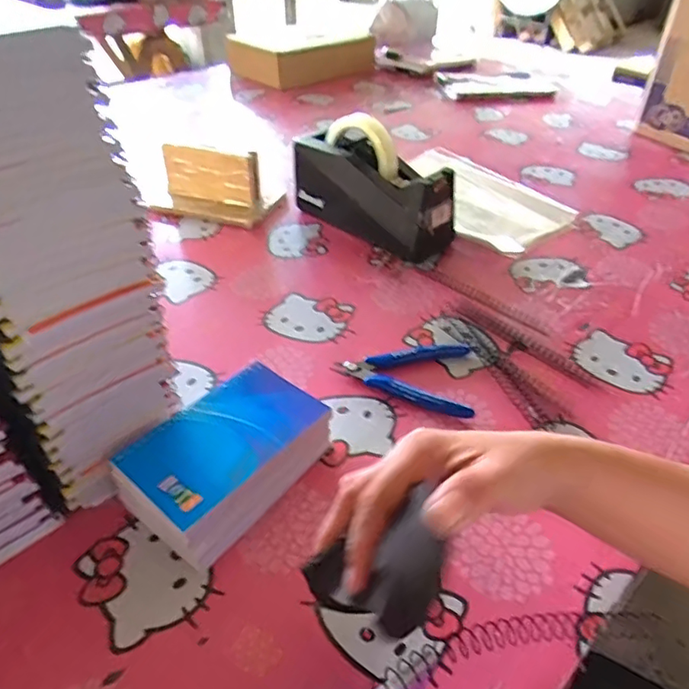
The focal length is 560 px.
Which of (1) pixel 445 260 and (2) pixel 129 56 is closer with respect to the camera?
(1) pixel 445 260

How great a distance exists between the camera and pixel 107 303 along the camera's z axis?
0.324 meters

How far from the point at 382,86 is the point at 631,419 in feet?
3.082

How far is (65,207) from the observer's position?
0.923 feet

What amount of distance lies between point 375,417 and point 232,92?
3.113 feet

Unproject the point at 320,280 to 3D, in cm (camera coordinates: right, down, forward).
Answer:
(-2.6, -6.9, 60.0)

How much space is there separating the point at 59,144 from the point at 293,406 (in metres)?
0.220

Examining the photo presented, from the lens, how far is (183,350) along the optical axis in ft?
1.696

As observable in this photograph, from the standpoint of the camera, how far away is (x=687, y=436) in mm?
446

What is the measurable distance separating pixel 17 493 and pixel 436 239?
48.8cm

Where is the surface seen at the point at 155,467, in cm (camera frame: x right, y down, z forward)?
(-12.3, 8.0, 36.4)

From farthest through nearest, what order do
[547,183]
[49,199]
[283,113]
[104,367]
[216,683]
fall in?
[283,113], [547,183], [104,367], [216,683], [49,199]

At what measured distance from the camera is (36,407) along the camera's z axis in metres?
0.328

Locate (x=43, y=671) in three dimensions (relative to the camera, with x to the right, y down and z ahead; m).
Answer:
(-0.165, 0.179, 0.306)

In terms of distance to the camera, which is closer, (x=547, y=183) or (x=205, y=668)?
(x=205, y=668)

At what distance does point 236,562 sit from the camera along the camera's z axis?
357 mm

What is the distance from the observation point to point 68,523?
37.7cm

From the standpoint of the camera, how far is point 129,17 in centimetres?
198.0

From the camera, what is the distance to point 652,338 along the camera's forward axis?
1.751ft

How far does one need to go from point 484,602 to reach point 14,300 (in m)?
0.317

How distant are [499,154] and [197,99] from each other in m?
0.670

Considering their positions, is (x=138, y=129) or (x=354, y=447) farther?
(x=138, y=129)

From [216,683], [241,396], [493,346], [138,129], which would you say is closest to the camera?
[216,683]
